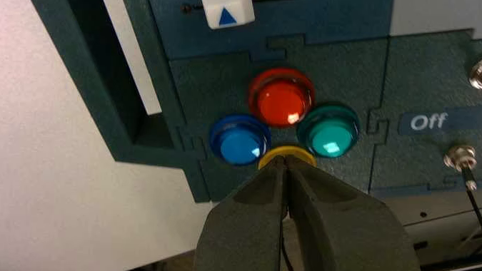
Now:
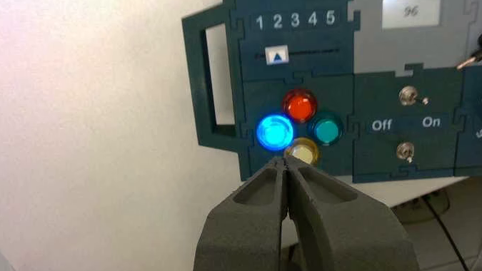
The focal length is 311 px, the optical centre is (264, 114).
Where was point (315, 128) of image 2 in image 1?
[309, 131]
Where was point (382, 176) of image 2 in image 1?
[414, 189]
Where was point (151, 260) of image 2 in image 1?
[117, 238]
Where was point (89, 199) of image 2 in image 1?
[17, 185]
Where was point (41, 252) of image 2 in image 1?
out of view
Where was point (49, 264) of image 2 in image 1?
[0, 247]
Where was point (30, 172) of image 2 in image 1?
out of view
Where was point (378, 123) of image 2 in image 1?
[421, 119]
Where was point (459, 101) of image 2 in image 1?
out of view
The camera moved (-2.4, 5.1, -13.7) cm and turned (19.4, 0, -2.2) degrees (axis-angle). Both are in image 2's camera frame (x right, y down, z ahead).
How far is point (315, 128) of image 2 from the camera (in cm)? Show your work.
In image 1: (309, 131)
Lens distortion: small
Without the rotation = (309, 131) rotated by (-19.4, 0, 2.2) degrees = (310, 245)
Disparity in y = 245 − 128 = 117 px
Pixels from centre = 245 − 114 = 131 px
Depth = (focal length × move down − pixels from centre × move ahead) / disparity = (311 × 5.1 − 131 × (-13.7)) / 117 = (1586.1 − (-1794.7)) / 117 = 3380.8 / 117 = 28.9 cm
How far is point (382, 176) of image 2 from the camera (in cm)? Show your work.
In image 1: (414, 189)
Lens distortion: small
Without the rotation = (414, 189) rotated by (-19.4, 0, 2.2) degrees = (433, 323)
Disparity in y = 323 − 176 = 147 px
Pixels from centre = 323 − 114 = 209 px
Depth = (focal length × move down − pixels from centre × move ahead) / disparity = (311 × 5.1 − 209 × (-13.7)) / 147 = (1586.1 − (-2863.3)) / 147 = 4449.4 / 147 = 30.3 cm
